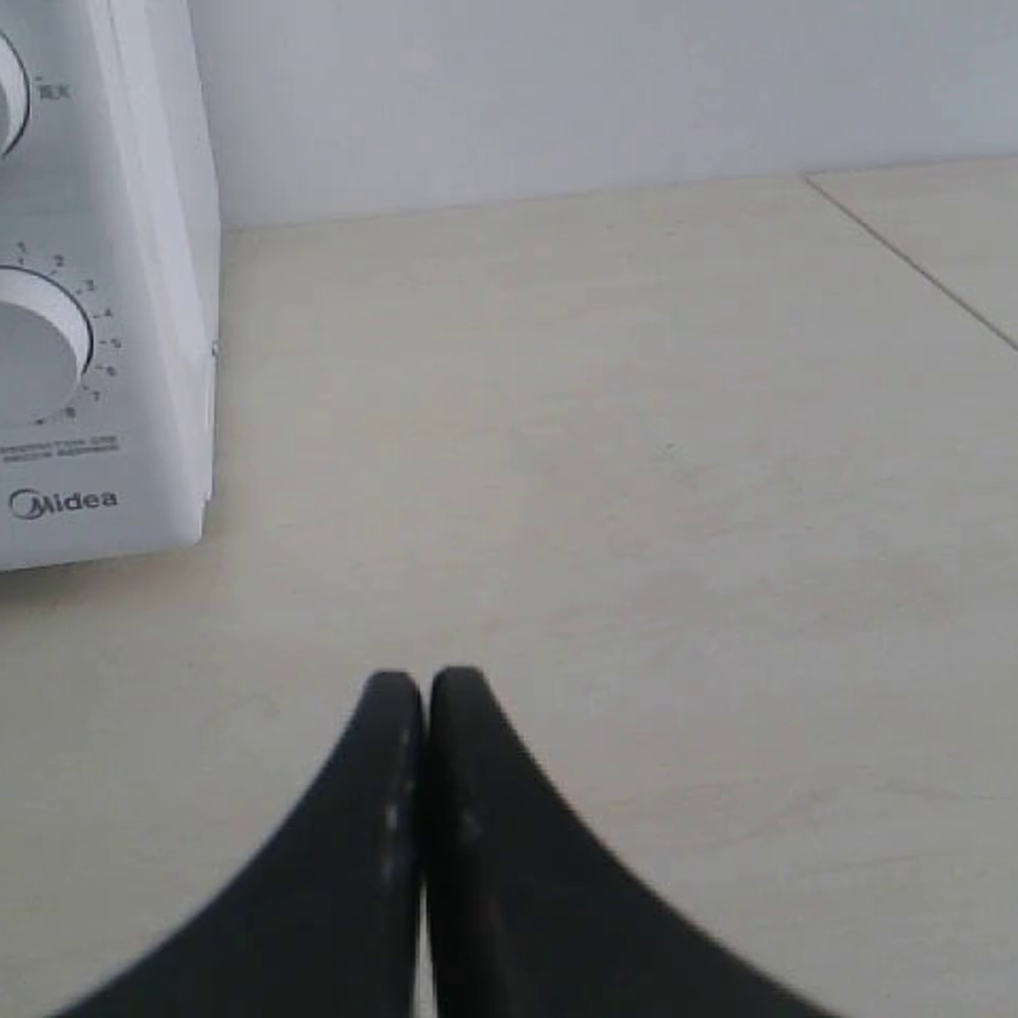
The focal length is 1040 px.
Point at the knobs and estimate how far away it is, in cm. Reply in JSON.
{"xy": [11, 346], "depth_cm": 30.9}
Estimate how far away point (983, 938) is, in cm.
27.0
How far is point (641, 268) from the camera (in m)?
0.600
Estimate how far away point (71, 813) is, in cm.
31.3
